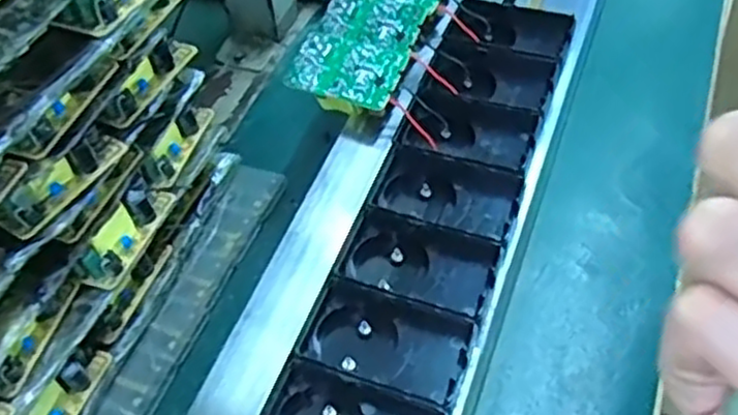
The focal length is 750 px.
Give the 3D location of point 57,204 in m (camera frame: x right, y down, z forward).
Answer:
(-0.141, -0.001, 0.344)

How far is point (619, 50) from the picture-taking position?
0.544 meters

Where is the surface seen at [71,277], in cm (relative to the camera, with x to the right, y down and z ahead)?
(-14.9, 3.5, 37.9)

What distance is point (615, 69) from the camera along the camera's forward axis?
21.01 inches

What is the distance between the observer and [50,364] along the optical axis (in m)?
0.360

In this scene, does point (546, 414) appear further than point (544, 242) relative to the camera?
No

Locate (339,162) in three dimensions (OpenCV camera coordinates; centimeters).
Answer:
(-1.6, -2.3, 39.8)

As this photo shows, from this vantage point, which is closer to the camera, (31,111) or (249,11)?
(31,111)

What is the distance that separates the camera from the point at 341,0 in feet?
1.484

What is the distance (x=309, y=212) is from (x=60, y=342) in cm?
13.6

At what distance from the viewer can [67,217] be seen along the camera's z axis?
347mm

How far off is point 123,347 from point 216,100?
0.664 feet

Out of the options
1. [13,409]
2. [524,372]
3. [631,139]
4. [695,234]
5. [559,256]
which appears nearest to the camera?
[695,234]

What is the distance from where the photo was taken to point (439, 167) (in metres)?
0.390

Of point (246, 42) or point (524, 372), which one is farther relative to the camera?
point (246, 42)

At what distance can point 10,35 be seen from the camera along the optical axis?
282 mm

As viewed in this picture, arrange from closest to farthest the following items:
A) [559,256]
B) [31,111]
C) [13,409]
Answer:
[31,111]
[13,409]
[559,256]

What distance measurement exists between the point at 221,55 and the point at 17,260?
0.878 feet

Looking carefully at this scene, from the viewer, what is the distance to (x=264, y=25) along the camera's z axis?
1.800 feet

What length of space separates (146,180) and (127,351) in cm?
9.1

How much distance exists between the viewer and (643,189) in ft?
1.537

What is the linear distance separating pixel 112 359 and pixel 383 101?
0.194m

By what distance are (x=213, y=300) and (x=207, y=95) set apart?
0.175m
